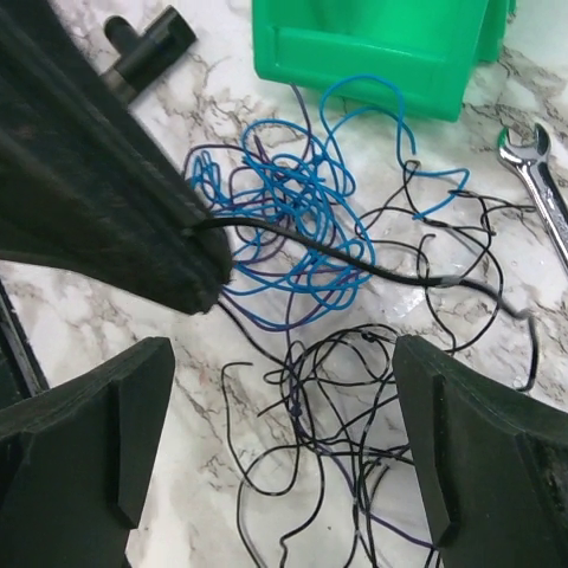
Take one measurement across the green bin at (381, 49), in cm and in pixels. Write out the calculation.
Real size ≈ 13.3 cm
Edges: (253, 60), (495, 60)
Apparent size = 495 - 253 = 242 px
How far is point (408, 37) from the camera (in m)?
0.272
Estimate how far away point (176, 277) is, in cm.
8.0
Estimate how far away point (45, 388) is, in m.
0.294
